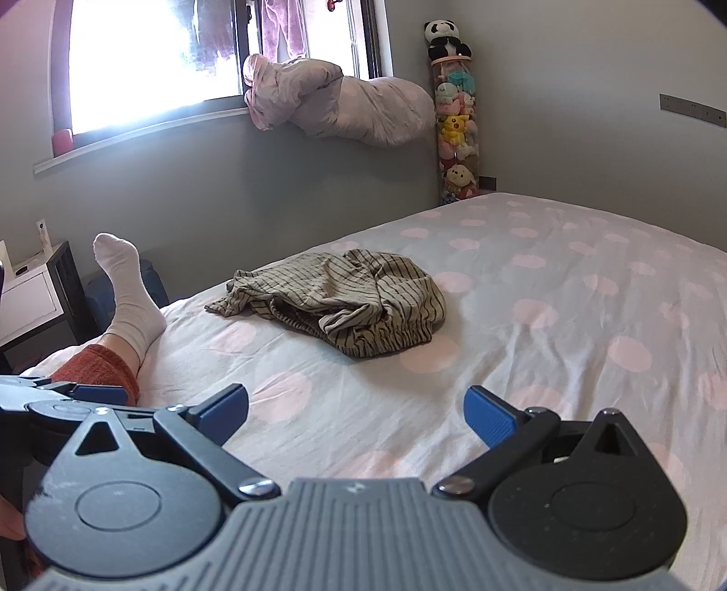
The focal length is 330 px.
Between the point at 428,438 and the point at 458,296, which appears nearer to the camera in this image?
the point at 428,438

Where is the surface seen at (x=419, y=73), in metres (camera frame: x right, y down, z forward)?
(0.364, -1.412, 1.667)

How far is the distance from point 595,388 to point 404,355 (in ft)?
0.709

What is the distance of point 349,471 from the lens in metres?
0.246

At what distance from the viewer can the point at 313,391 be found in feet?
1.090

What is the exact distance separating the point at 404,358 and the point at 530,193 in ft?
5.969

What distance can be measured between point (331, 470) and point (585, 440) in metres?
0.220

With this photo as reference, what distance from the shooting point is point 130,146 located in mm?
920

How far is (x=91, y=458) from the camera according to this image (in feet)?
0.169

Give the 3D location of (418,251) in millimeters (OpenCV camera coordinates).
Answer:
(116, -111, 652)

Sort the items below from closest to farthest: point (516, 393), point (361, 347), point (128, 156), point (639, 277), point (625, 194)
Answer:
point (516, 393) → point (361, 347) → point (639, 277) → point (128, 156) → point (625, 194)

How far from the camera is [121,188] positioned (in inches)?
37.60

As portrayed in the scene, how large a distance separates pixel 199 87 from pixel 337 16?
124.5cm

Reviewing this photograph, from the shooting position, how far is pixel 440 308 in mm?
420

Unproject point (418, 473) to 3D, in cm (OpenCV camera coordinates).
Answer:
(4.6, 12.7, 23.6)

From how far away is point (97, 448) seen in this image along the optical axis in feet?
0.208

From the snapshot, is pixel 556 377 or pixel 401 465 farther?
pixel 556 377

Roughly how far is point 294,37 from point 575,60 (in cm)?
177.7

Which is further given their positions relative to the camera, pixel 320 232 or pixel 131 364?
pixel 320 232

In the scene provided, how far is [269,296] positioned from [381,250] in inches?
11.77

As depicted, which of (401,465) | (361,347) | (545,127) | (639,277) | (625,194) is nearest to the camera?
(401,465)

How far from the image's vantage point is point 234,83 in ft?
3.983

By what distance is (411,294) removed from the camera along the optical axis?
0.418 m
